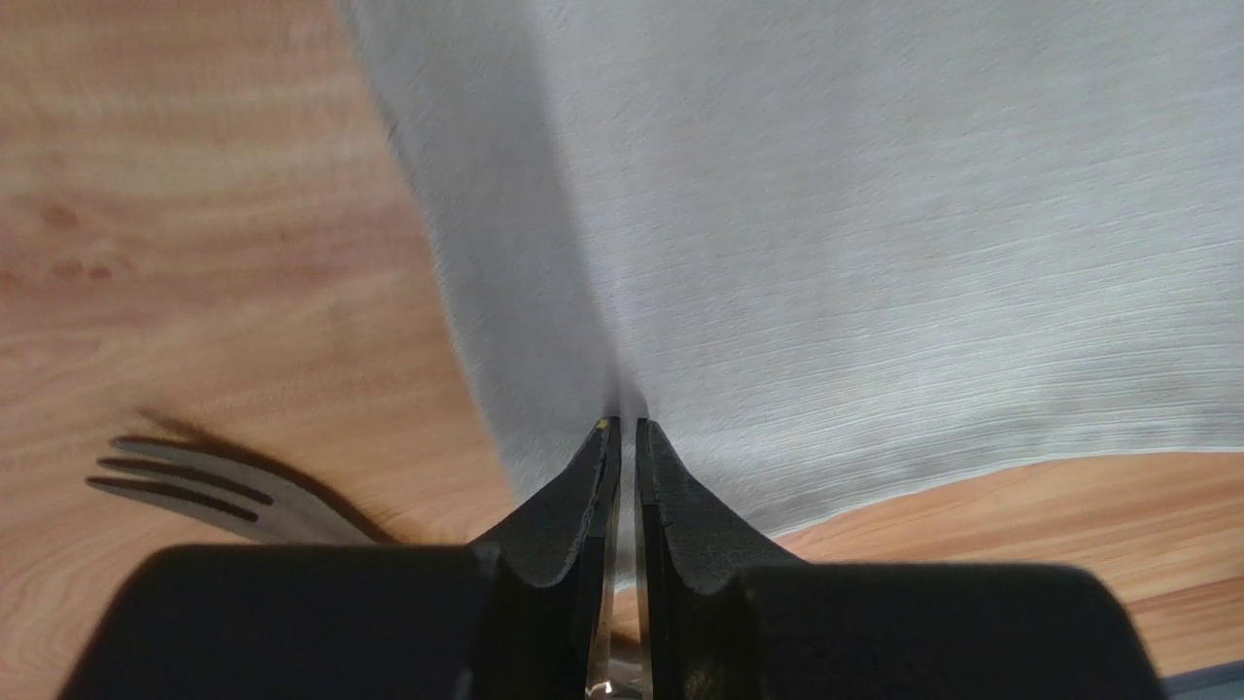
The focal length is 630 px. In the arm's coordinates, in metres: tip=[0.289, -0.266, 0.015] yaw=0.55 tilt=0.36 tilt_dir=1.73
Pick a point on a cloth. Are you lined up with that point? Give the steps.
Cloth: pixel (836, 229)
Where the gripper would land: (623, 416)
Error right in the image ≈ 0.046 m
Error up in the image ≈ 0.047 m
Image right, in the arm's axes = (cos(yaw), sin(yaw)) = (cos(0.55), sin(0.55)) = (0.853, 0.523)
Image up, in the arm's axes = (-sin(yaw), cos(yaw)) = (-0.523, 0.853)
Move = error right · image right + error up · image up = 0.046 · (0.853, 0.523) + 0.047 · (-0.523, 0.853) = (0.015, 0.064) m
New position = tip + move = (0.289, -0.266) + (0.015, 0.064) = (0.304, -0.202) m
Distance to move = √(0.015² + 0.064²) = 0.066 m
Lined up (within 0.02 m)? 0.066 ≥ 0.02, so no
